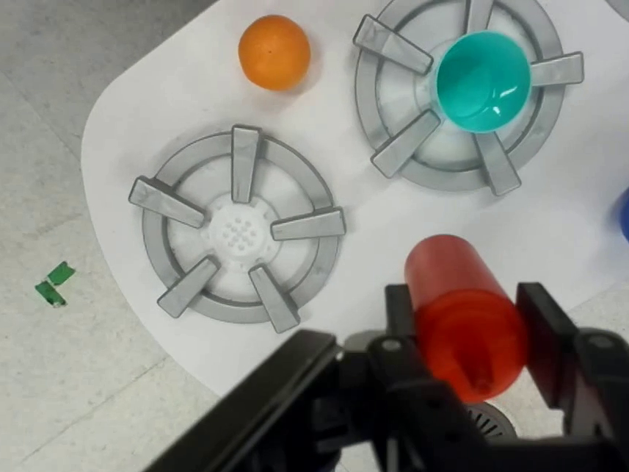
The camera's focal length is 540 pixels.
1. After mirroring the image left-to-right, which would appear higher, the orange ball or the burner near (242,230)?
The orange ball
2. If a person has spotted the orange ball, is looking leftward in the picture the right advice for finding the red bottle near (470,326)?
No
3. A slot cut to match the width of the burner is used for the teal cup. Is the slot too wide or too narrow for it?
Too wide
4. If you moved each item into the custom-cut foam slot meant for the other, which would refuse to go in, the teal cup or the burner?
The burner
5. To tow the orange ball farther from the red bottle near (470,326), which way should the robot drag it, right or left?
Left
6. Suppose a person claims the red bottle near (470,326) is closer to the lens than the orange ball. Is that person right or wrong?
Right
